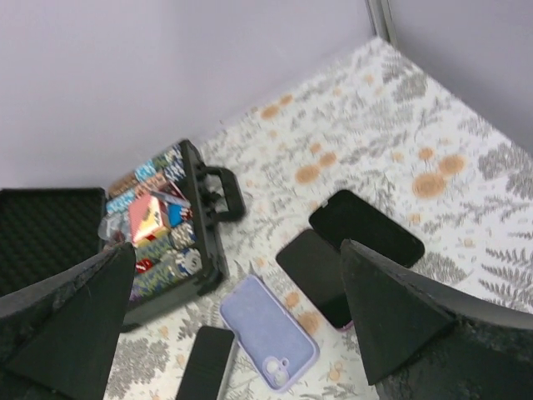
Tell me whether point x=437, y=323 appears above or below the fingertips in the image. below
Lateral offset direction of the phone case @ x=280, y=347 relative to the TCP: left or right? right
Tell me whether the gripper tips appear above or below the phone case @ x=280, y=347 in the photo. above
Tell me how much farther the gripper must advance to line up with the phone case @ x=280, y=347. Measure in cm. 6.8 centimetres
